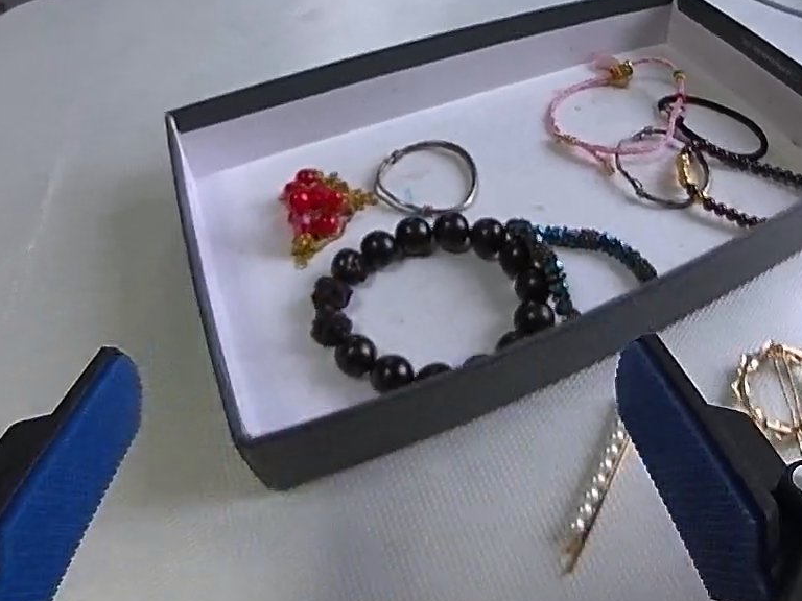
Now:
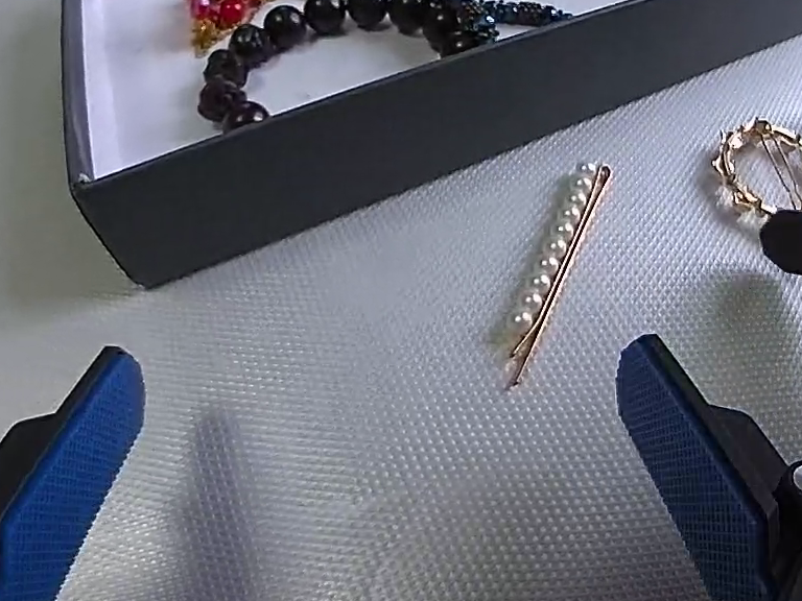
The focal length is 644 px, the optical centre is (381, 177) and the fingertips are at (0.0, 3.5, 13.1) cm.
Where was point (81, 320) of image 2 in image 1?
[215, 515]
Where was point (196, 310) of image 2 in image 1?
[318, 511]
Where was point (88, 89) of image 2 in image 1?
[215, 314]
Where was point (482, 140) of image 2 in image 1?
[550, 377]
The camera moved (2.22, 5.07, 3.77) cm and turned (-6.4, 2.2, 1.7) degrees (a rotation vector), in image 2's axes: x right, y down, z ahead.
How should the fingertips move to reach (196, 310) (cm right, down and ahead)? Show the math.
Match in image 1: (318, 511)
Lens distortion: too large to triangulate
Estimated depth: about 15.1 cm
Right of the camera: about -4.5 cm
Down from the camera: about 3.3 cm
Offset = (right, down, depth) - fingertips = (-4.5, 3.3, 15.1) - (0.0, 3.5, 13.1) = (-4.5, -0.2, 2.0) cm
Between the fingers? no
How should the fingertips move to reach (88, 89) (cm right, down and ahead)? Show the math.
Match in image 1: (215, 314)
Lens distortion: too large to triangulate
Estimated depth: about 17.9 cm
Right of the camera: about -8.9 cm
Down from the camera: about -2.7 cm
Offset = (right, down, depth) - fingertips = (-8.9, -2.7, 17.9) - (0.0, 3.5, 13.1) = (-8.9, -6.2, 4.8) cm
Between the fingers? no
